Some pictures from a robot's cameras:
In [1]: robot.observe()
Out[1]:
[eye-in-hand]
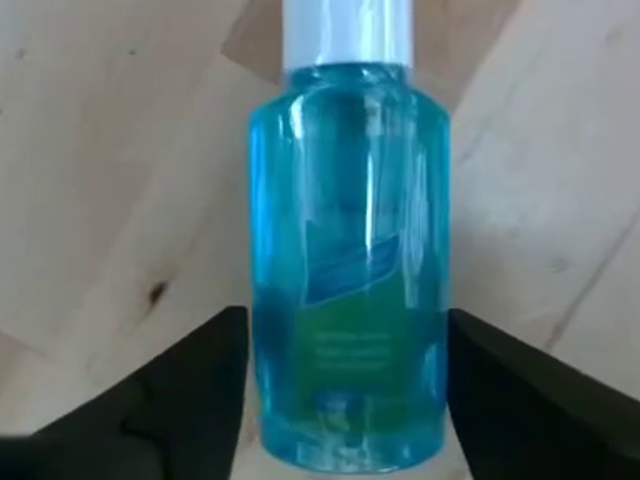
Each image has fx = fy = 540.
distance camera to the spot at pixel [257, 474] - 11.6cm
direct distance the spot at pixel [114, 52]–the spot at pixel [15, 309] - 5.7cm
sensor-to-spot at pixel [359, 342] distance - 8.7cm
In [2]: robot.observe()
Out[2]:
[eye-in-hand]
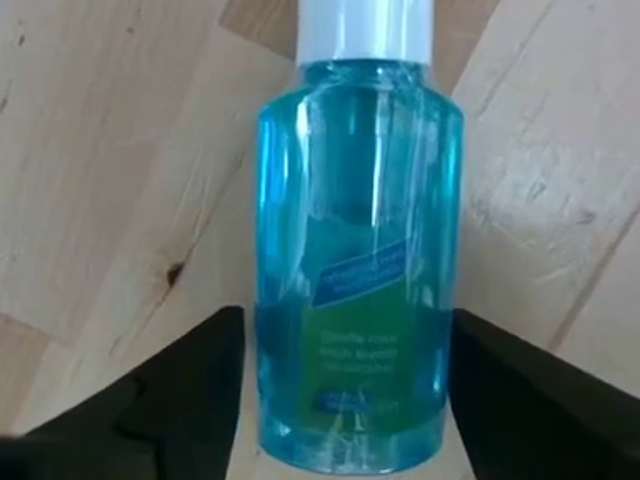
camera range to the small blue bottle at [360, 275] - 8.8cm
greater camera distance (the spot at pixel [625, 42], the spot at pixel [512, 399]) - the spot at pixel [625, 42]
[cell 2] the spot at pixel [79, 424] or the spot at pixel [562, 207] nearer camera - the spot at pixel [79, 424]
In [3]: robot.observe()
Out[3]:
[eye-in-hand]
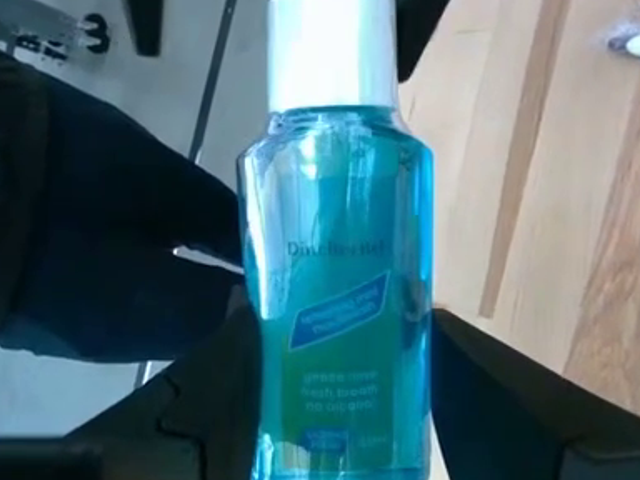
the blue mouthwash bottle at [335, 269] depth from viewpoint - 8.6cm
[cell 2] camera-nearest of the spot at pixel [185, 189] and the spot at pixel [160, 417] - the spot at pixel [160, 417]
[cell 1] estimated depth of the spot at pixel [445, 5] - 10.5cm
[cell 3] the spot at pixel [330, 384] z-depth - 8.8cm
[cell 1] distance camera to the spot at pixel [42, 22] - 10.4cm
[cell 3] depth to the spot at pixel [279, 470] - 9.1cm
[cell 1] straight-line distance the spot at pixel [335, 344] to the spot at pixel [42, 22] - 8.5cm
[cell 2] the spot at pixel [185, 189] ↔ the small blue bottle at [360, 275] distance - 4.2cm
